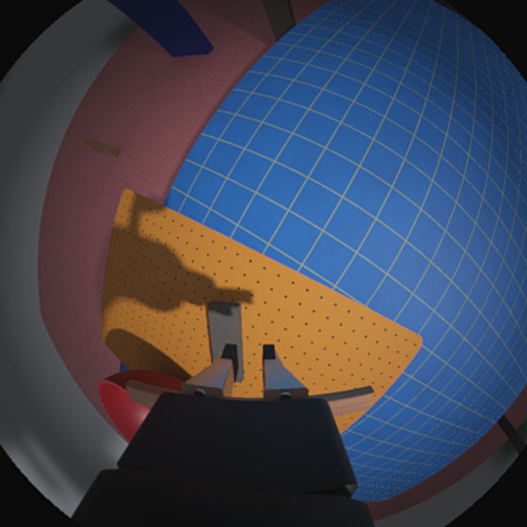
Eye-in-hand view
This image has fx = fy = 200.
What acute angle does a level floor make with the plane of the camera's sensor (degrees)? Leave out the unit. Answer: 16
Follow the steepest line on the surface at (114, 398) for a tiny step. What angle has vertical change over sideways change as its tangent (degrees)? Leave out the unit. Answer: 82
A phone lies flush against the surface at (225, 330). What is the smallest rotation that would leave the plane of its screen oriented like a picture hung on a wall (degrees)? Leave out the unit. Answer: 90
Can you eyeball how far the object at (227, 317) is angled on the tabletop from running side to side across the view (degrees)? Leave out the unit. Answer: 90
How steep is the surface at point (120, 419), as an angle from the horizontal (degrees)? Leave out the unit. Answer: 85
